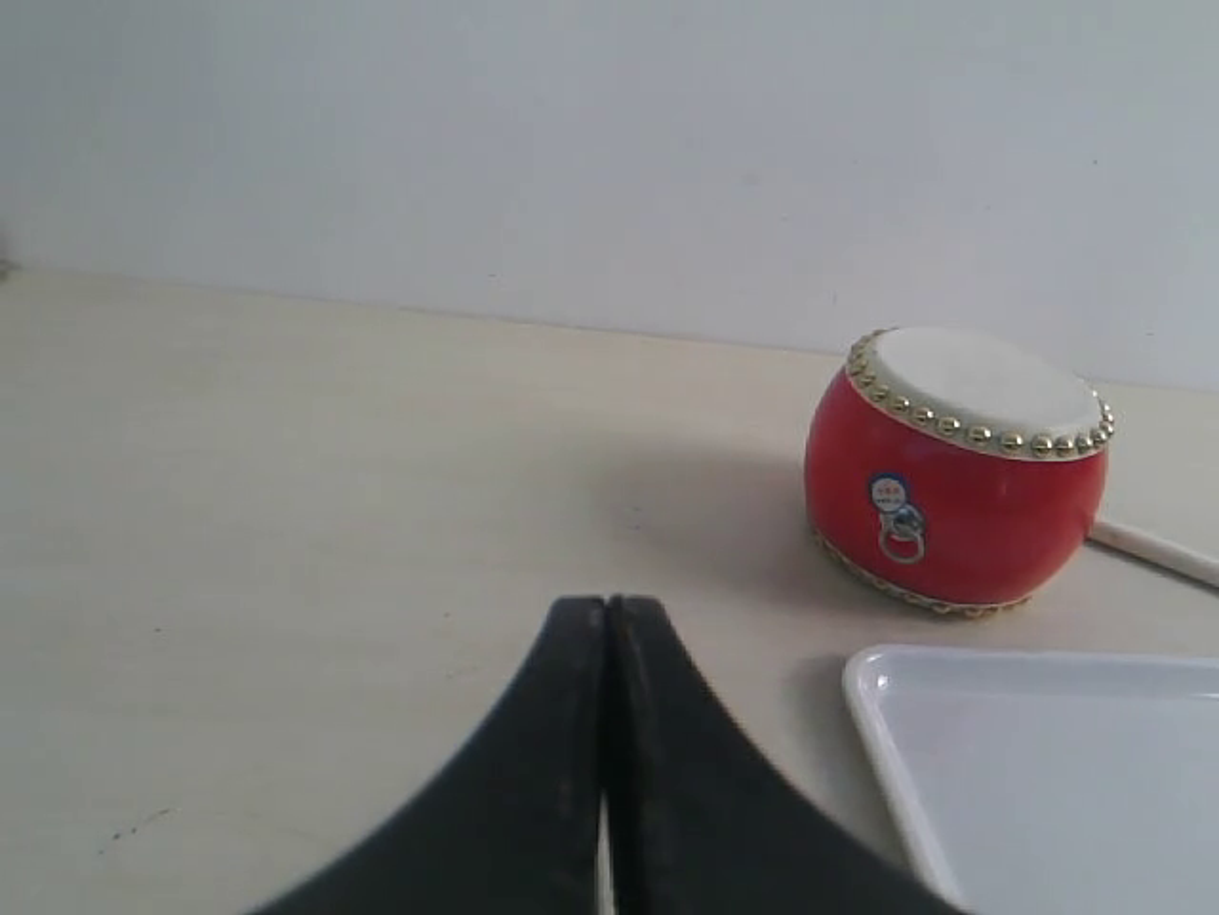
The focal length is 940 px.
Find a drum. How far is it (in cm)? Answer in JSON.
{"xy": [953, 471], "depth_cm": 44.3}
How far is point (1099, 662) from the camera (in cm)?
46.0
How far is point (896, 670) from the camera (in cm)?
43.9
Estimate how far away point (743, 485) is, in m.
0.574
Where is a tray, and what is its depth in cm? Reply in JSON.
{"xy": [896, 765], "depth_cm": 38.7}
